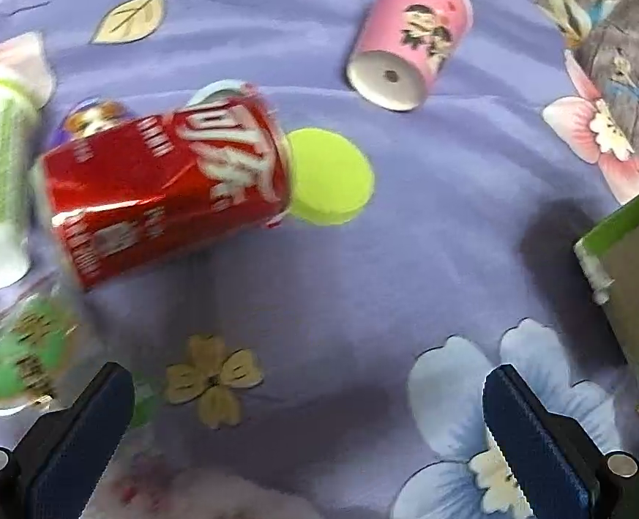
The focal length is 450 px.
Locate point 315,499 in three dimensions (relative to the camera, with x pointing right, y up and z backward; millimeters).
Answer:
(-1, -97, -164)

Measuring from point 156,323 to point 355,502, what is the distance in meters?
0.111

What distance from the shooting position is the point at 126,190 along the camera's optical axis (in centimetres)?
13.8

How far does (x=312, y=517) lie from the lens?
6.29 inches

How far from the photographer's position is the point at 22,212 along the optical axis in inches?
5.82

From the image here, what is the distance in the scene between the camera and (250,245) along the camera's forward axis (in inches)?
8.12

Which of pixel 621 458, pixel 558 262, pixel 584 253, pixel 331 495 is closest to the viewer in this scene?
pixel 621 458

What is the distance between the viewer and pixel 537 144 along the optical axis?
0.313m

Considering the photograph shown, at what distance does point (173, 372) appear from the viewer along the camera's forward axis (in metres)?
0.170

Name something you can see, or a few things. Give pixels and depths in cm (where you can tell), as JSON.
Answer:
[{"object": "purple cloth", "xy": [318, 300], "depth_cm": 20.5}, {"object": "red can", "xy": [165, 189], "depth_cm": 14.4}, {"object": "pink cup", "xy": [409, 36], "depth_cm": 23.9}, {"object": "green-labelled clear wrapper", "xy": [11, 350]}, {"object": "yellow-green lid", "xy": [330, 176], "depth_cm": 22.7}]

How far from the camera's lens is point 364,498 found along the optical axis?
170 mm

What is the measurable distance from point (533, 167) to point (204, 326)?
0.838 ft

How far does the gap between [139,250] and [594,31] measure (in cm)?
73.1

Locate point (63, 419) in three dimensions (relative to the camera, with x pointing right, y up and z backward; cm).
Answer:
(-5.4, -3.4, -8.0)

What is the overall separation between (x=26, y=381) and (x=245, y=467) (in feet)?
0.290

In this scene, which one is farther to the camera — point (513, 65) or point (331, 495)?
point (513, 65)

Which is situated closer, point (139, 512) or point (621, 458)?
point (621, 458)

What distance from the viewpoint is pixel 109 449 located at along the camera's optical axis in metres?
0.091
